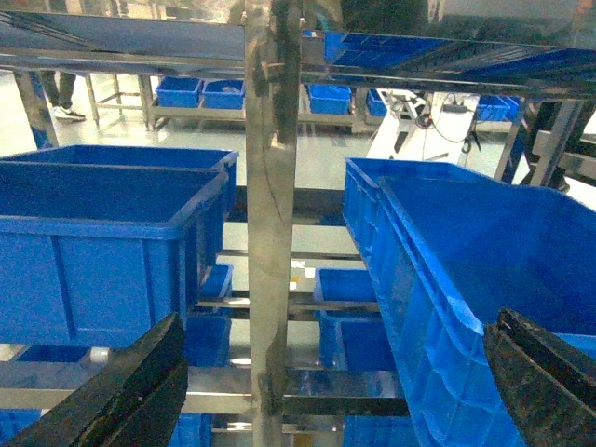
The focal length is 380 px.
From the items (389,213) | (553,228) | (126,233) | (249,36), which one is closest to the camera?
(249,36)

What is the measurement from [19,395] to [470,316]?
1.617 ft

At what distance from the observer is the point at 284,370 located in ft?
1.372

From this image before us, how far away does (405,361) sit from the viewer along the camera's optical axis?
1.441ft

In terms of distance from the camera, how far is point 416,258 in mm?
419

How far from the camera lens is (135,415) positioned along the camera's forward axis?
0.075m

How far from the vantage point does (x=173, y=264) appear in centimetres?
45.0

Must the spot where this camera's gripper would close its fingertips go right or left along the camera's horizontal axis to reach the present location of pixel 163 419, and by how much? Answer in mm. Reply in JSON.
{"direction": "left", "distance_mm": 42}

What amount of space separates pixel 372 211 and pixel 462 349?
41.3 centimetres

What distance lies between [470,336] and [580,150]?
96.1 cm

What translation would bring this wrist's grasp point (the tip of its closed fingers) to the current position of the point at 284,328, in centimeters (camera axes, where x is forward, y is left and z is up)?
(28.6, 3.1, -7.5)

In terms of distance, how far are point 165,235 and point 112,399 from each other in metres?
0.367

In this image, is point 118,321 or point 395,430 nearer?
point 118,321

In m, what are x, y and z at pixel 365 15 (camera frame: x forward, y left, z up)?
(0.246, -0.039, 0.144)

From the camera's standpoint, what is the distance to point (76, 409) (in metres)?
0.066

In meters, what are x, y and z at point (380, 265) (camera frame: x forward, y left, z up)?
(0.606, -0.119, -0.052)

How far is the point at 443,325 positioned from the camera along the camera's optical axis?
32.0 cm

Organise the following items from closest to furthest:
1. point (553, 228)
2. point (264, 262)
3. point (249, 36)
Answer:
point (249, 36) < point (264, 262) < point (553, 228)

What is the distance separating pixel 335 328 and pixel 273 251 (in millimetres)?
661

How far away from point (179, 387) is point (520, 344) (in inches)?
3.34

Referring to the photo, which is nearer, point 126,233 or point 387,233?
point 126,233

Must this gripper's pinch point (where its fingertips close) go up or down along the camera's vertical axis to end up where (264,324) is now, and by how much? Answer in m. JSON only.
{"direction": "down", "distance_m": 0.069}

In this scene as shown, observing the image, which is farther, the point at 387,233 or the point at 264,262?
the point at 387,233

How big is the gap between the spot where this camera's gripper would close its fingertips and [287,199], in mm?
215

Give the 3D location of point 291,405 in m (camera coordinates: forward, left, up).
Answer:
(0.450, 0.017, -0.206)

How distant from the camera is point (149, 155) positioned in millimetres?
1036

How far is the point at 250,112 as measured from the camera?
0.902 ft
